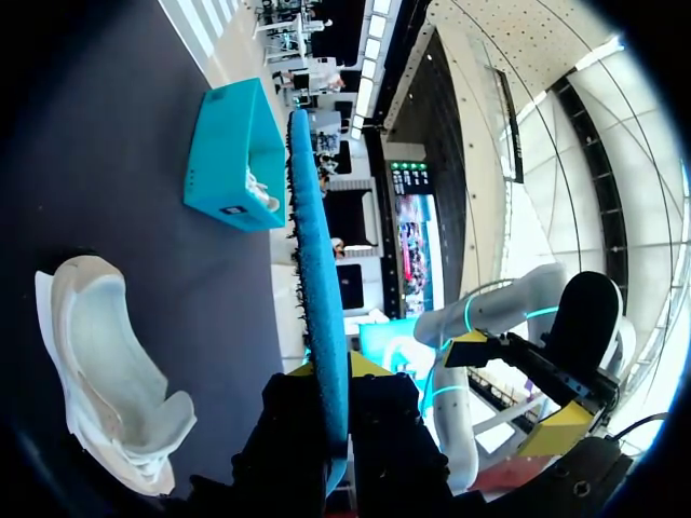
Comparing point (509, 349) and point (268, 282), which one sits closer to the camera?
point (509, 349)

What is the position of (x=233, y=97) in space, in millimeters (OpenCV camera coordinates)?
(-235, -359, 352)

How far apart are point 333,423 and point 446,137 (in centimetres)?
716.6

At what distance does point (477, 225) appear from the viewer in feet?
15.804

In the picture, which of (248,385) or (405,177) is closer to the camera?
(248,385)

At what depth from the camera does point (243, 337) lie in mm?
603

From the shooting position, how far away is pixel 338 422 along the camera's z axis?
63mm

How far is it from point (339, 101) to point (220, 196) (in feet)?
25.629

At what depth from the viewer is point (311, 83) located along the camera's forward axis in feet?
15.241

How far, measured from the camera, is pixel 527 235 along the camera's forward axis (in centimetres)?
392.5

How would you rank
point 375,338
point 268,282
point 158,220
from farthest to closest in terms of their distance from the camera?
1. point 375,338
2. point 268,282
3. point 158,220

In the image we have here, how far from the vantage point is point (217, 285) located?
0.487m

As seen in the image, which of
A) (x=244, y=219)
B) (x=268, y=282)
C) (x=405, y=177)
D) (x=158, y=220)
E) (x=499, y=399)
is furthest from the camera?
(x=405, y=177)

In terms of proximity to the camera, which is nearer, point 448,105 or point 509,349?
point 509,349

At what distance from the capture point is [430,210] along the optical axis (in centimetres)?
692.8

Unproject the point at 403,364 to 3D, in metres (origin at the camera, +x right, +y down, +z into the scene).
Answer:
(0.414, 0.687, 1.430)

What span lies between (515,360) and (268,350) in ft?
2.764

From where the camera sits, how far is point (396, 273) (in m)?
7.181

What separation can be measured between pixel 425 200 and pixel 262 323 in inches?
285.26

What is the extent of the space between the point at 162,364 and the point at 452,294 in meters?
6.942

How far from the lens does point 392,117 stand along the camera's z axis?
276.68 inches

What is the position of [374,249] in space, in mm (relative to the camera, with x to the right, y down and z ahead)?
(1025, -482, 7500)

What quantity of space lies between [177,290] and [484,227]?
19.338ft
